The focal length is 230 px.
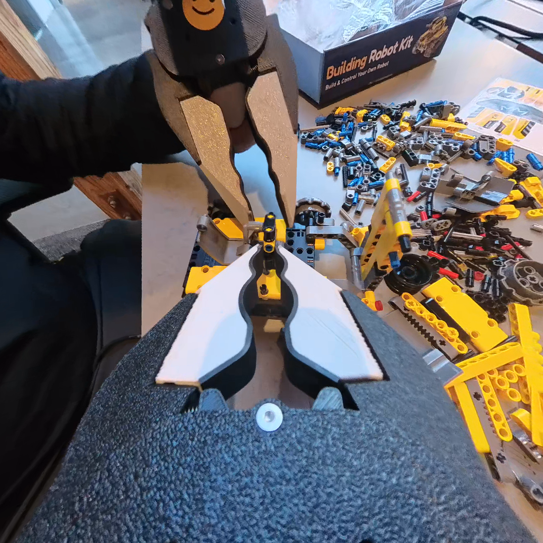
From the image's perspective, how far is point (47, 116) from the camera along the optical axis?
25.8 cm

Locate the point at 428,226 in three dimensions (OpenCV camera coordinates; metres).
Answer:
(0.147, -0.043, 0.214)

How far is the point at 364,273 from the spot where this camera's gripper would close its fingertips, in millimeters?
81

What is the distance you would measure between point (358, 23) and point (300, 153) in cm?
20.7

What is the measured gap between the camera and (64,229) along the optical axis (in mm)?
1218

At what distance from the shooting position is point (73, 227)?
3.993ft

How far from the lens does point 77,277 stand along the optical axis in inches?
12.83

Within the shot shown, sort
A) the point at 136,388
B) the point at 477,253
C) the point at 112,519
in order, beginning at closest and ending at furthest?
1. the point at 112,519
2. the point at 136,388
3. the point at 477,253

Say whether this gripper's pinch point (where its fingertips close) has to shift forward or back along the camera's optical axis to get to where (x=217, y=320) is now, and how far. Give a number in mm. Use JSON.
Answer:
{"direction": "back", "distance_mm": 71}

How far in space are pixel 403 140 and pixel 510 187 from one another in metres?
0.113

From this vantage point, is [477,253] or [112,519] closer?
[112,519]

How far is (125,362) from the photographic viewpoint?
0.222ft

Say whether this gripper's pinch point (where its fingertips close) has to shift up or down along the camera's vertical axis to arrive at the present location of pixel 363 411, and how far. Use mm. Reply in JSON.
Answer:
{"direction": "down", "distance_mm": 49}

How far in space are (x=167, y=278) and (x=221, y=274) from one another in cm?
14.1

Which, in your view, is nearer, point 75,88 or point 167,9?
point 167,9

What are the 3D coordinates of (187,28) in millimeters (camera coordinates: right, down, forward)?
(-52, -151, 142)

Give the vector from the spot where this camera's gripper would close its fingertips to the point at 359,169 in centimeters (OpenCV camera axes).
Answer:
(10.0, -10.2, 10.6)

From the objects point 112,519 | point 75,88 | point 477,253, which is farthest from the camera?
point 75,88

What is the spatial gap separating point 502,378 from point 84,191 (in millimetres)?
1316

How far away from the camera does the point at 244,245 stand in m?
0.176

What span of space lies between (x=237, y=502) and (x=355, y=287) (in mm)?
165

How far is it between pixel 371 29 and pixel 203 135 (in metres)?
0.341

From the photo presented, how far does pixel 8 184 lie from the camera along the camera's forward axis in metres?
0.338

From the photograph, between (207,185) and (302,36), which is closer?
(207,185)

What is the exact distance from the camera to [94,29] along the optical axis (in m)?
2.708

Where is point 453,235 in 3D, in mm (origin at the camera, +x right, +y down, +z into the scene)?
(164, -33, 206)

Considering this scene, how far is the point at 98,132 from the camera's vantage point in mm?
266
